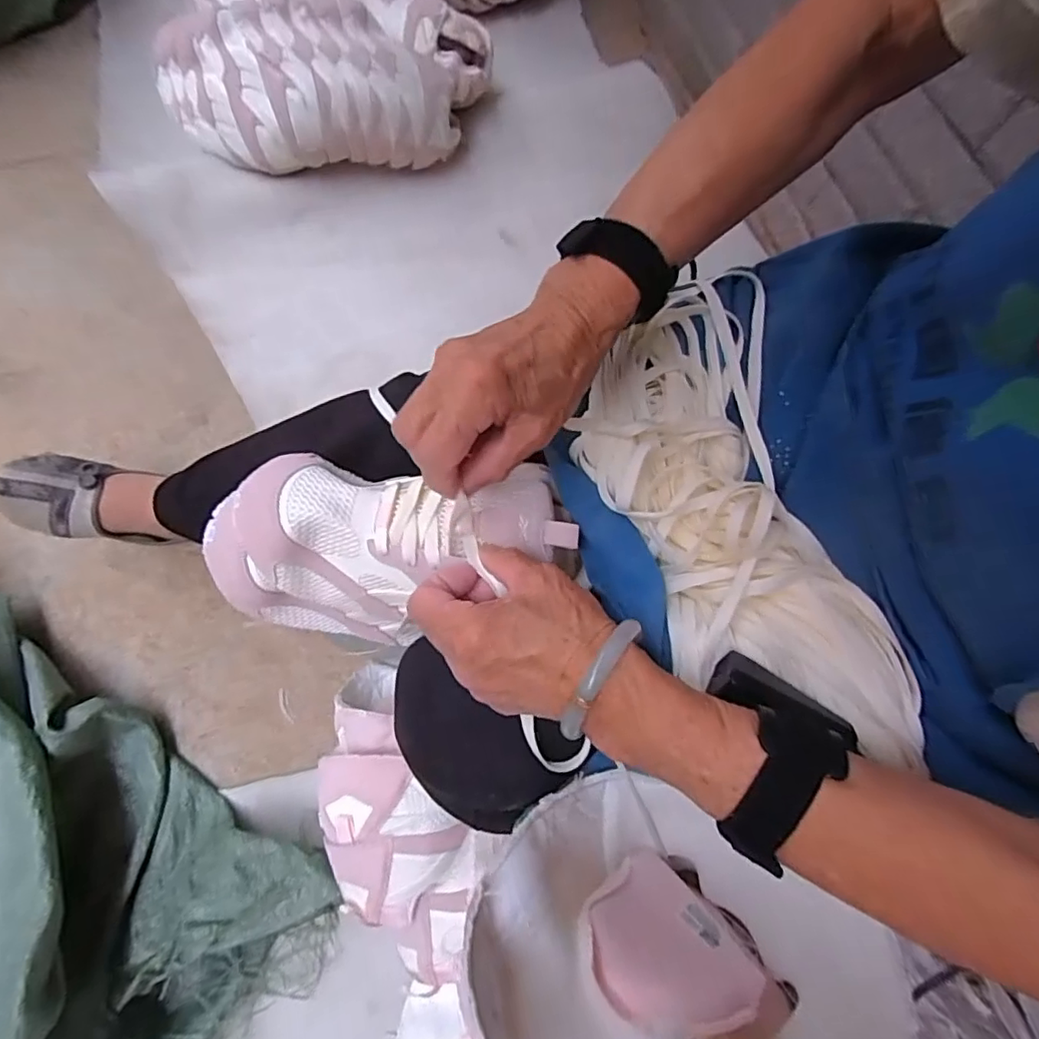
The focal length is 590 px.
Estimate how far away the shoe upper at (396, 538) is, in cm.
39.1
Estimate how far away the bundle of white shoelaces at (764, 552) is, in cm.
36.8
